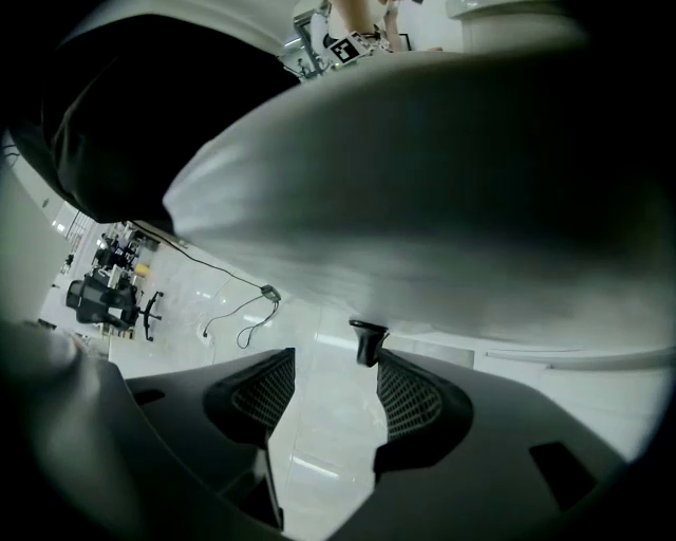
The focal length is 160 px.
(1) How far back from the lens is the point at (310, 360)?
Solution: Approx. 64.4 centimetres
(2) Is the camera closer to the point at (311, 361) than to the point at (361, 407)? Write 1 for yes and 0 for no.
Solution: 0
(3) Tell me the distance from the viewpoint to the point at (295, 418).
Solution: Approx. 54.4 centimetres
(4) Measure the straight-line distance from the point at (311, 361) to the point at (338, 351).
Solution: Approx. 13.6 centimetres
